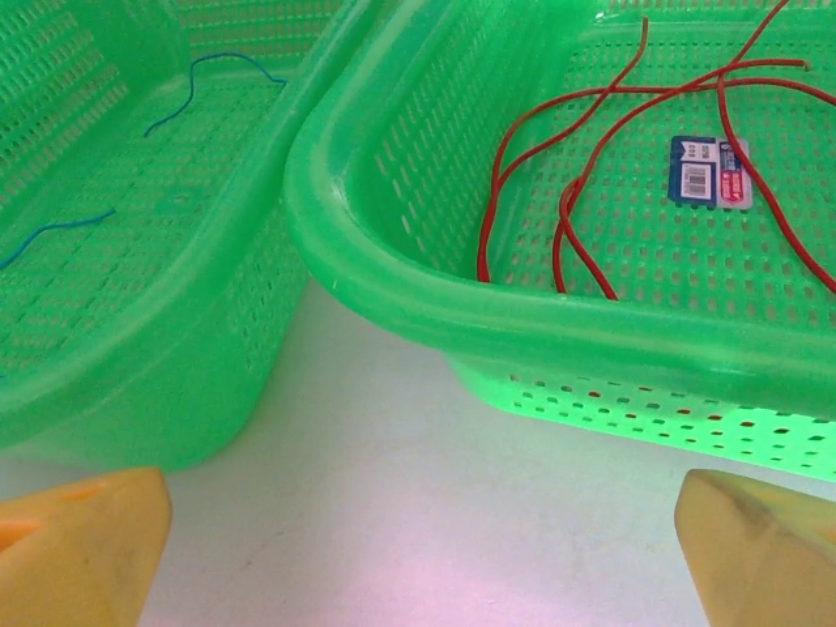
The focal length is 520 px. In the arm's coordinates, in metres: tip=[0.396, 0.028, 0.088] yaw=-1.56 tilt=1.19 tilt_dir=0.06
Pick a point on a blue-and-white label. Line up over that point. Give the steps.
Blue-and-white label: at (709, 176)
Where the gripper would land: (454, 594)
Error right in the picture ≈ 0.129 m
Error up in the picture ≈ 0.171 m
Picture right, in the arm's axes = (cos(yaw), sin(yaw)) = (cos(-1.56), sin(-1.56)) = (0.011, -1.000)
Picture up, in the arm's axes = (-sin(yaw), cos(yaw)) = (1.000, 0.011)
Move = error right × picture right + error up × picture up = 0.129 × (0.011, -1.000) + 0.171 × (1.000, 0.011) = (0.172, -0.127) m
Target = tip + move = (0.396, 0.028) + (0.172, -0.127) = (0.568, -0.099) m
Distance to move = √(0.172² + (-0.127)²) = 0.214 m
Already lined up (within 0.02 m)? 0.214 ≥ 0.02, so no
